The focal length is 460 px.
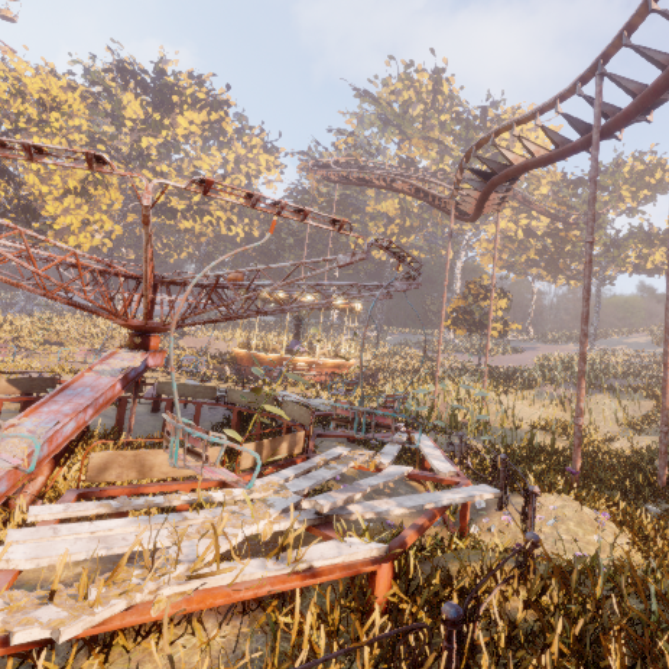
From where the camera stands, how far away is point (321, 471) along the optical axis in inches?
272

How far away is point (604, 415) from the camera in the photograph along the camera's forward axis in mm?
21441

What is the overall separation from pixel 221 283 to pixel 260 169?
2848 inches

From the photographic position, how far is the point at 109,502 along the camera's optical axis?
5.11 metres

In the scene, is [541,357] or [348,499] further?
[541,357]

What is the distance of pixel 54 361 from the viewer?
24359 millimetres

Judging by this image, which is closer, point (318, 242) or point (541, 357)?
point (541, 357)

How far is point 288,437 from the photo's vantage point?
293 inches

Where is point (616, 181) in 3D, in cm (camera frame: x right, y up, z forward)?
(2694, 1466, 4053)

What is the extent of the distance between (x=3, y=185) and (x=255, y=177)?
50817 mm

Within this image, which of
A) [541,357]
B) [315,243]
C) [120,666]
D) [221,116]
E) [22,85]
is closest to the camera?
[120,666]

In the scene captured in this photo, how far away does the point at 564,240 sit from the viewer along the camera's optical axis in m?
43.8

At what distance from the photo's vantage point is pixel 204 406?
16.6 m

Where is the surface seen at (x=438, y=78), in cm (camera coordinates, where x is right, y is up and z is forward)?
(1488, 3651, 6148)

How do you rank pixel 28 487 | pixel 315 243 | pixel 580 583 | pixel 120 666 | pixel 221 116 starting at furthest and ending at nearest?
1. pixel 315 243
2. pixel 221 116
3. pixel 28 487
4. pixel 580 583
5. pixel 120 666

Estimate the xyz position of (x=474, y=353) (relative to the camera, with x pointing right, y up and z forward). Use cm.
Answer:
(1421, -172, 4557)

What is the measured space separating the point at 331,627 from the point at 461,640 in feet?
3.55

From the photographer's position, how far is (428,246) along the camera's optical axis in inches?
2772

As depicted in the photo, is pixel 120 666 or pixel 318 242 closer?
pixel 120 666

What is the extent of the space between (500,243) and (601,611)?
2393 inches

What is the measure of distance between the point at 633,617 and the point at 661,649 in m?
0.26

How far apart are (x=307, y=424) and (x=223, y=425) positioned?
4565mm

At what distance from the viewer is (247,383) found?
79.0 ft
